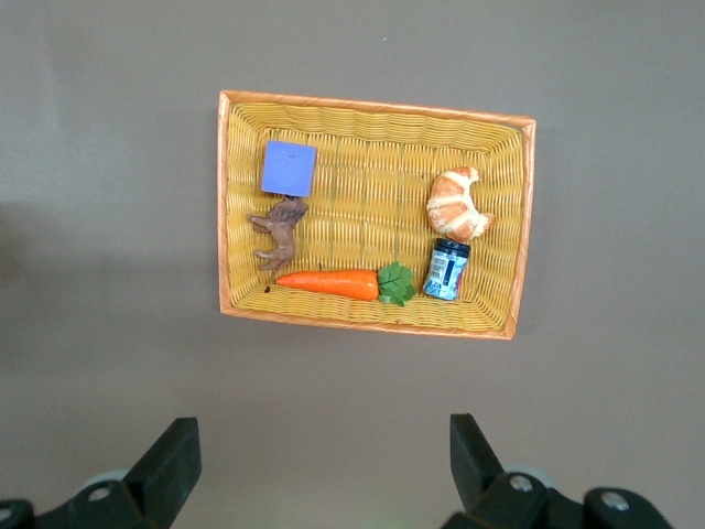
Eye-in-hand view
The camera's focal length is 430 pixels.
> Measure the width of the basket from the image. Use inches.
15 inches.
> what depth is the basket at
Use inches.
23 inches.
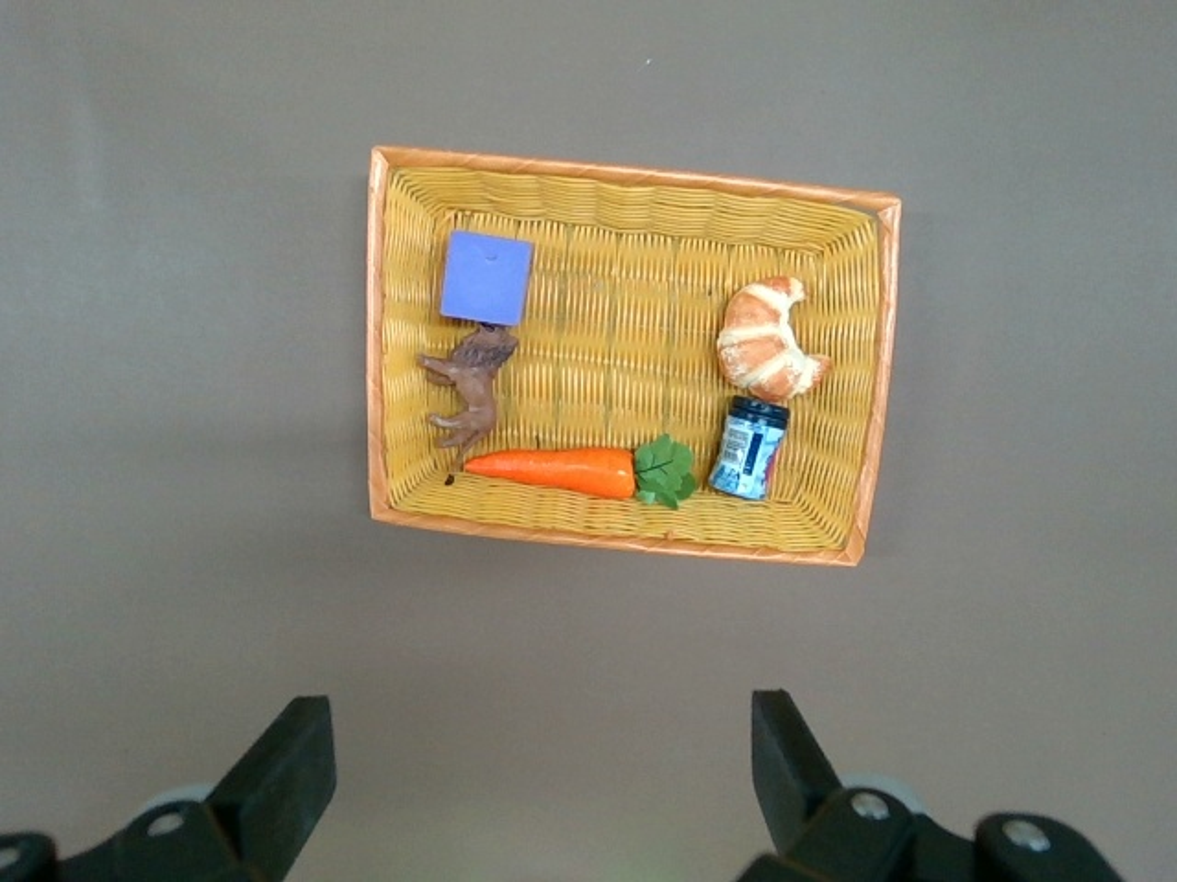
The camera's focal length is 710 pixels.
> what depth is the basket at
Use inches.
23 inches.
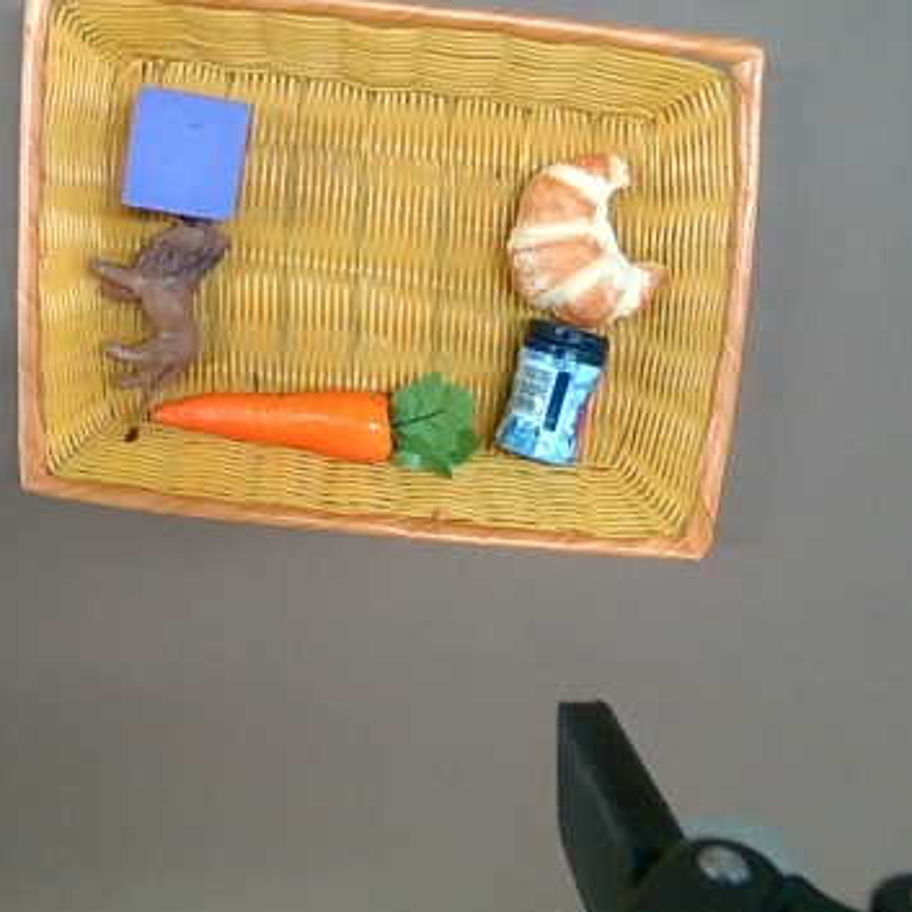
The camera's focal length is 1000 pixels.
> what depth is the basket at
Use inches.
23 inches.
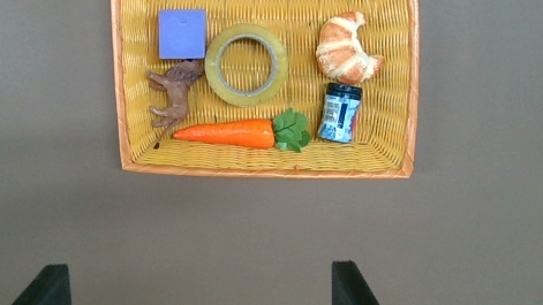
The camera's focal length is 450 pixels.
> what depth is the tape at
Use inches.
24 inches.
